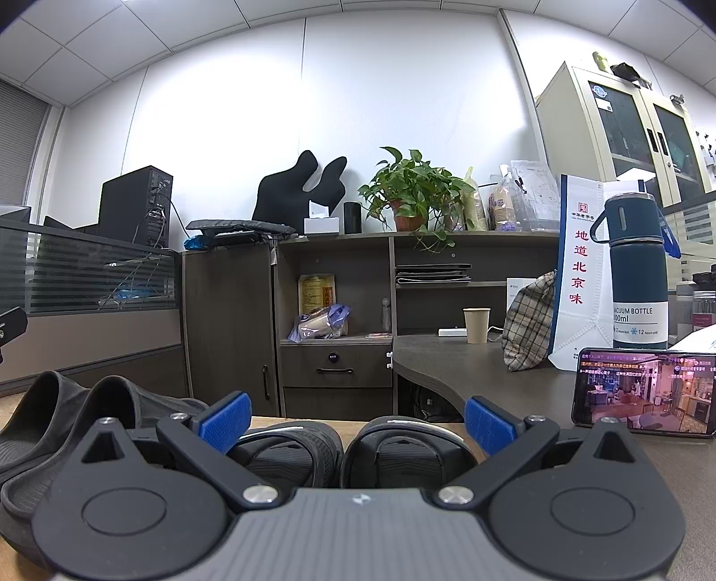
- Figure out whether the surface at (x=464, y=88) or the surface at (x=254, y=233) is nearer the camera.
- The surface at (x=254, y=233)
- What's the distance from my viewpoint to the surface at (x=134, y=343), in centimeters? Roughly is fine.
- 92 cm
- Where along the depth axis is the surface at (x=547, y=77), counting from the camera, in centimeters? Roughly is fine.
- 126 cm
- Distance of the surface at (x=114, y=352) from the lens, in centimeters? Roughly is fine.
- 82 cm
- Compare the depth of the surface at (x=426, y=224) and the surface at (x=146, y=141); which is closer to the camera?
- The surface at (x=426, y=224)
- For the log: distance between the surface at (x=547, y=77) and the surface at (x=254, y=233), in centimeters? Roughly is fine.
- 174 cm
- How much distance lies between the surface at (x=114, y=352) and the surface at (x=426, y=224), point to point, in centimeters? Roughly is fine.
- 112 cm
